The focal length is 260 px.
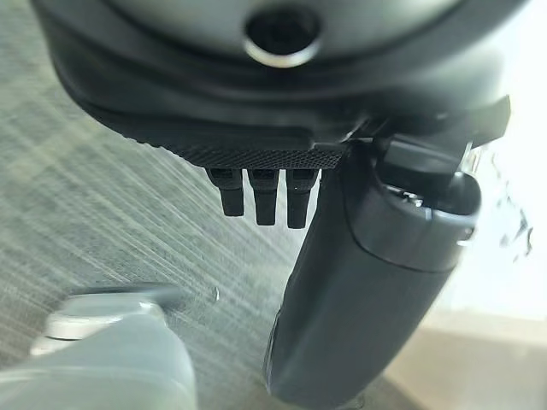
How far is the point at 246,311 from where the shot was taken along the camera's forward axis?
2.424ft

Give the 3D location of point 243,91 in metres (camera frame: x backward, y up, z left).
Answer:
(-0.052, 0.025, 0.009)

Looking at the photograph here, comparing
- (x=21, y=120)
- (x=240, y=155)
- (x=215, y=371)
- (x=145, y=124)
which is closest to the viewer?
(x=145, y=124)

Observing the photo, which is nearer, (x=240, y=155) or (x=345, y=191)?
(x=345, y=191)

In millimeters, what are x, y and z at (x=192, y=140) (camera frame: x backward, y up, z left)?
(-65, 19, 24)

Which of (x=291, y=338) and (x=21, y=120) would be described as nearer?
(x=291, y=338)

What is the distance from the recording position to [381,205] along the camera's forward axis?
0.06m

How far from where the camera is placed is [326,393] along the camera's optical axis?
0.10 meters

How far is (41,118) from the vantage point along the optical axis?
0.51m

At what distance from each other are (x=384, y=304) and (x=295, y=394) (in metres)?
0.06

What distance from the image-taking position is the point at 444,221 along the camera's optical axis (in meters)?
0.06

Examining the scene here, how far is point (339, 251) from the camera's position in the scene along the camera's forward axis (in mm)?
73

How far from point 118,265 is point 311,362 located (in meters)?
0.61

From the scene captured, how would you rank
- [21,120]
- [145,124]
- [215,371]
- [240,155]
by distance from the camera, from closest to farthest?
[145,124] → [240,155] → [21,120] → [215,371]

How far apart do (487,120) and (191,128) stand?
0.218 ft

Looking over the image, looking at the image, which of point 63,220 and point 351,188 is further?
point 63,220

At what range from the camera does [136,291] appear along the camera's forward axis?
1.897 ft

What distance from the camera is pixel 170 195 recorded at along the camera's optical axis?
2.116 ft

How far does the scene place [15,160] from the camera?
48.2 cm

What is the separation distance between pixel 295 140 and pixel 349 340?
0.213 feet

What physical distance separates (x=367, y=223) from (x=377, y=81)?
3.3 cm

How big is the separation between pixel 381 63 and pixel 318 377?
0.327 ft

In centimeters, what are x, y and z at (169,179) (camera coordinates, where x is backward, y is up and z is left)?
(-64.7, 9.0, 29.1)
